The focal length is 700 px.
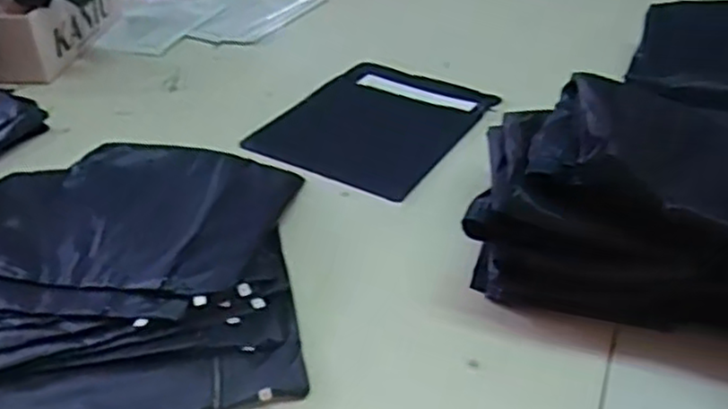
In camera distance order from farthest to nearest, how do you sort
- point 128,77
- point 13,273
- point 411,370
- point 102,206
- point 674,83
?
point 128,77, point 674,83, point 102,206, point 13,273, point 411,370

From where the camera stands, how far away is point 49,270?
793 millimetres

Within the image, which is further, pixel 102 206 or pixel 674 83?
pixel 674 83

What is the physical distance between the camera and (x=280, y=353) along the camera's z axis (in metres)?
0.692

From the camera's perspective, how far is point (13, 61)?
1.214 m

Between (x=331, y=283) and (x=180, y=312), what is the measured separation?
161mm

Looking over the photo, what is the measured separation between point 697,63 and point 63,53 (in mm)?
1073

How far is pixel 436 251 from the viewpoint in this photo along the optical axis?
31.65 inches

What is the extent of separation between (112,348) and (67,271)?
0.142 meters

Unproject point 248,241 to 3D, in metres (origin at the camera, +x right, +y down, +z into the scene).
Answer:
(-0.133, 0.043, 0.810)

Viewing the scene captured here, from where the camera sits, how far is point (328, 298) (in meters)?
0.753

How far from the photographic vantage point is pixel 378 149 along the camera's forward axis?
1018 mm

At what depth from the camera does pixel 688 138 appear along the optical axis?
73.9 centimetres

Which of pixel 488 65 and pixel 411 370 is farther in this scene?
pixel 488 65

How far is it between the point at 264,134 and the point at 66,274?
375 mm

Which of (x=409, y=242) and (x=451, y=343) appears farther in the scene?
(x=409, y=242)

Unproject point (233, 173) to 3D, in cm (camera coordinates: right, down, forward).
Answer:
(-17.0, -4.0, 91.6)

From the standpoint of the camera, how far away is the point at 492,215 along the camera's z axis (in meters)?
0.701

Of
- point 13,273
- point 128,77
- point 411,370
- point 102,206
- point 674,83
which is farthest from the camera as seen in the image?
point 128,77

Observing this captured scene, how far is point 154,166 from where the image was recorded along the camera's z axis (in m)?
0.934

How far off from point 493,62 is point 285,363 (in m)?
0.793

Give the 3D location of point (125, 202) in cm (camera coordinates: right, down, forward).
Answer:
(-29.8, -0.3, 87.6)

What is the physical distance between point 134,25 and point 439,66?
0.723 metres
